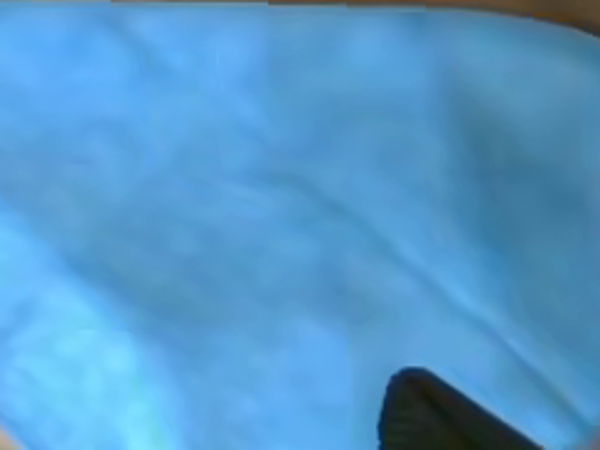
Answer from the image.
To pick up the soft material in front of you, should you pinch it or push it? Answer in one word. Pinch
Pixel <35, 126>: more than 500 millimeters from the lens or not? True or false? False.
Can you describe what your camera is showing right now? A blurry close-up of creased, blue, cloth-like material fills nearly the whole view, with a dark gripper-like tip at the bottom and a strip of brown along the top.
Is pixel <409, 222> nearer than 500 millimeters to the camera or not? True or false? True.
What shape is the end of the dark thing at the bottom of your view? Its end is rounded.
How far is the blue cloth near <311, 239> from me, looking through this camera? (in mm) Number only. 293
